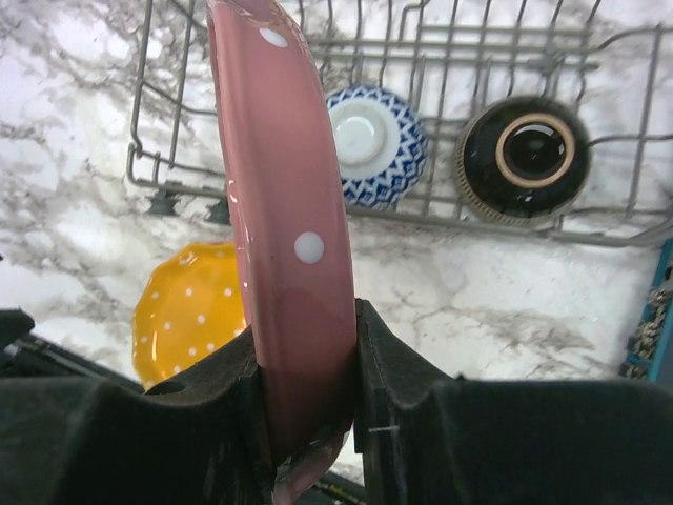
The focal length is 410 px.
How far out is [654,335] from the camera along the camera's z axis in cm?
32.7

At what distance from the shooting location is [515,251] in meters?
0.377

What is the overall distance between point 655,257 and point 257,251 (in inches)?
15.42

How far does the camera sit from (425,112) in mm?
388

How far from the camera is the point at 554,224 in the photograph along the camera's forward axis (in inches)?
14.49

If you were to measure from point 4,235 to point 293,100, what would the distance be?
1.854 feet

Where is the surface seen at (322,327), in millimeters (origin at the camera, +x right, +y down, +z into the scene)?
(-4, 17, 100)

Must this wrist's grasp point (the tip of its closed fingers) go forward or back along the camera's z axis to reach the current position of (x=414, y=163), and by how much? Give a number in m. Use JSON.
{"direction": "forward", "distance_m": 0.206}

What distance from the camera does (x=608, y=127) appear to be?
0.357m

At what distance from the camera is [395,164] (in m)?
0.343

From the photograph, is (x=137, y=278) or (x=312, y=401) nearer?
(x=312, y=401)

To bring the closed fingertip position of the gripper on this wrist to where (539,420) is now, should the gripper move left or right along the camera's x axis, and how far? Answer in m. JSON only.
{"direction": "right", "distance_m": 0.021}

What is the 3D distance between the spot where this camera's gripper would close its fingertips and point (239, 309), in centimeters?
26.9

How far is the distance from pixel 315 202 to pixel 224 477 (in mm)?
60

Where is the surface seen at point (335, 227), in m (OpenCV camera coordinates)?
(-0.001, -0.007, 0.101)

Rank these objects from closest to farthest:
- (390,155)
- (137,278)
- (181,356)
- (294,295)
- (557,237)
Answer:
(294,295)
(390,155)
(557,237)
(181,356)
(137,278)

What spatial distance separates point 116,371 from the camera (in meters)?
0.470

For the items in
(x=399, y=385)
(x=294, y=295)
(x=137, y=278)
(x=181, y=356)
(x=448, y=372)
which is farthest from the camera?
(x=137, y=278)

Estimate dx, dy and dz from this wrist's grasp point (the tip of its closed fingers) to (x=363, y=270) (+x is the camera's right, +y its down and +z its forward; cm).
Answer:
(2.9, -0.4, 25.7)

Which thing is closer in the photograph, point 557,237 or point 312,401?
point 312,401

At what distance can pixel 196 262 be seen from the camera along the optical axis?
40.7cm

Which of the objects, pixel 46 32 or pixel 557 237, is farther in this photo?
pixel 46 32

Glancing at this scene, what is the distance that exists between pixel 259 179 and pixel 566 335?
36.7 centimetres

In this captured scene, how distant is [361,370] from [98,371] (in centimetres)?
48.7

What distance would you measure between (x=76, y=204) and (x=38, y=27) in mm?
214

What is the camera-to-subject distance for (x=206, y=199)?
1.442 ft

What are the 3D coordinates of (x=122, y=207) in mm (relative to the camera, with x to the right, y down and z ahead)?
(-245, -54, 462)
